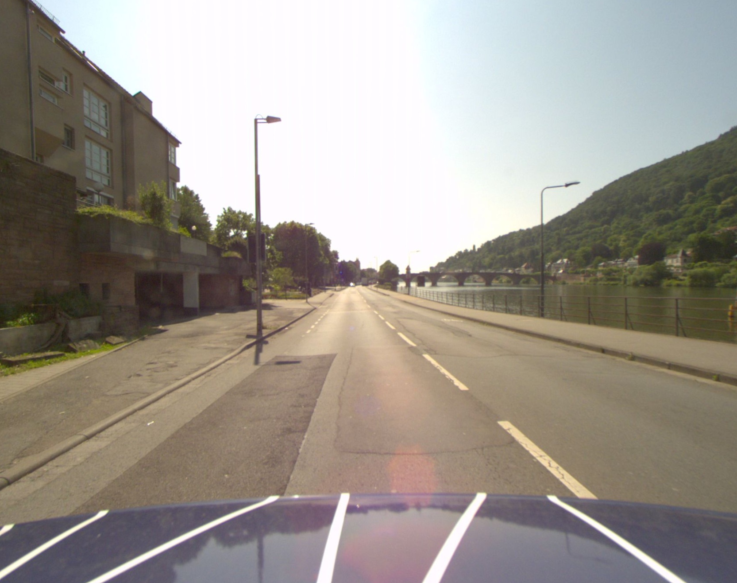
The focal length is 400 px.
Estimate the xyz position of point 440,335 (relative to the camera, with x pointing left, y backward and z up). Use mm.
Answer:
(-2712, -15746, -1689)

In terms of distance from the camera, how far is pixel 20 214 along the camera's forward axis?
10.1m

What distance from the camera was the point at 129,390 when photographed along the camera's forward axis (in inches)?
266

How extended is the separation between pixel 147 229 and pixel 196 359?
735 centimetres

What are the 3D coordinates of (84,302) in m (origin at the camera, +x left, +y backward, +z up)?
(8.84, -11.97, -0.33)

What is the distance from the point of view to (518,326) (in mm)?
19125

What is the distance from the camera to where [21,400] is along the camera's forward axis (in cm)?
611

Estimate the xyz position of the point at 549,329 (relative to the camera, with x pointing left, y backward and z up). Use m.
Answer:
(-7.42, -17.19, -1.59)

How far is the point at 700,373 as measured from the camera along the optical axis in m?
8.49

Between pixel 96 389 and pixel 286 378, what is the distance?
333cm

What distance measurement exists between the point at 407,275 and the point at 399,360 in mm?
51969

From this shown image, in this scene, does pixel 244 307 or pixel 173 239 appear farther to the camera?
pixel 244 307

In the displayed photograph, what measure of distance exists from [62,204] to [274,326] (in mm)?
9288

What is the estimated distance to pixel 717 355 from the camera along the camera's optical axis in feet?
34.1

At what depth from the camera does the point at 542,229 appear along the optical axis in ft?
67.7

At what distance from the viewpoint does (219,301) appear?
95.8ft

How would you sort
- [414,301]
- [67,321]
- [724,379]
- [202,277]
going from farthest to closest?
[414,301], [202,277], [67,321], [724,379]

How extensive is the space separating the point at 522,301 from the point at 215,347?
1543cm

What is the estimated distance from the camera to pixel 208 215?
231 feet

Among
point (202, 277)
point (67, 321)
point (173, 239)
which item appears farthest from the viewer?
point (202, 277)

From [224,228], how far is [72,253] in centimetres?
2340

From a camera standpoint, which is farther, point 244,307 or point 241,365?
point 244,307

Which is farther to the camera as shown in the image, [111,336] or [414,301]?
[414,301]
